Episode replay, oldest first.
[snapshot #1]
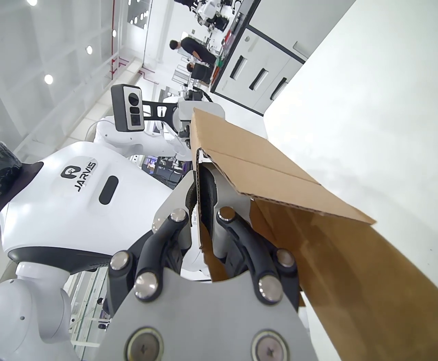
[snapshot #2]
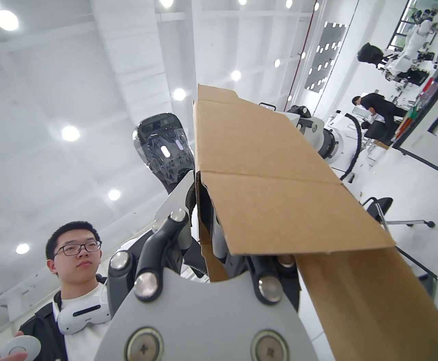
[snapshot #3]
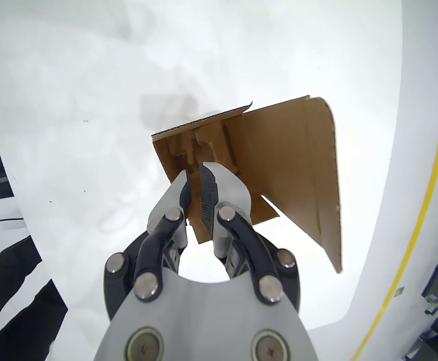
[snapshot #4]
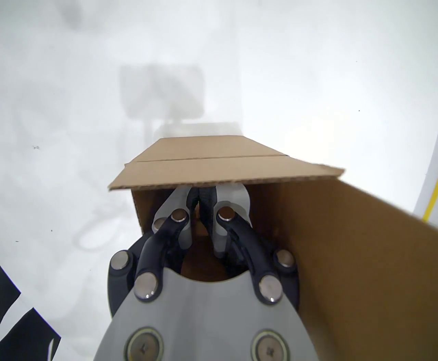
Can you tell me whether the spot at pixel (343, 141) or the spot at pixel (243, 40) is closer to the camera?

The spot at pixel (243, 40)

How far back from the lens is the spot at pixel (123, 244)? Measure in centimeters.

20.4 centimetres

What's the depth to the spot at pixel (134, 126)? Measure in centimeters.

15.5 centimetres

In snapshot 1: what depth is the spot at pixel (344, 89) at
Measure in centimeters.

39.3 centimetres

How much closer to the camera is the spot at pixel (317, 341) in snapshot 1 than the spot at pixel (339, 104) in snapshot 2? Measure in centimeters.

590.9 centimetres

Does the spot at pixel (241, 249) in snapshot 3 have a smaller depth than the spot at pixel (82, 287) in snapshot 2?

Yep

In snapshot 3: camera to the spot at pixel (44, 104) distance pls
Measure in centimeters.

19.6 centimetres

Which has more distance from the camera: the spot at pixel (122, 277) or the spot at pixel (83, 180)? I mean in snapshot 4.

The spot at pixel (83, 180)

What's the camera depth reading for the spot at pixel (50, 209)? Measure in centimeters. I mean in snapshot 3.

23.6 centimetres

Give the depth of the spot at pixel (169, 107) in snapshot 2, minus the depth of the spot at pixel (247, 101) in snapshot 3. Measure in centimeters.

435.8 centimetres

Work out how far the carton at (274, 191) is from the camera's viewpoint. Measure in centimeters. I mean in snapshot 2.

9.2 centimetres

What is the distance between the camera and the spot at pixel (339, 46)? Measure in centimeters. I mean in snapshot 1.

43.2 centimetres

